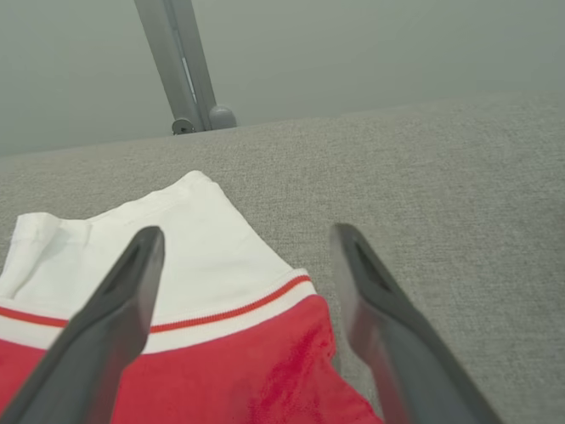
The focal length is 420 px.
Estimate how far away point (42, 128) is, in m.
0.700
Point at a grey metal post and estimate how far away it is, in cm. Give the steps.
Position in the image: (155, 9)
Opposite edges: (141, 21), (192, 5)
Size in the image = √((192 − 141)² + (21 − 5)²) = 53 px
Physical size ≈ 7.4 cm
Distance from the camera = focal length × physical size / size in the image = 420 × 7.4 / 53 = 58.6 cm
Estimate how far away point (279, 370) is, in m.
0.151
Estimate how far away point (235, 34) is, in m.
0.581
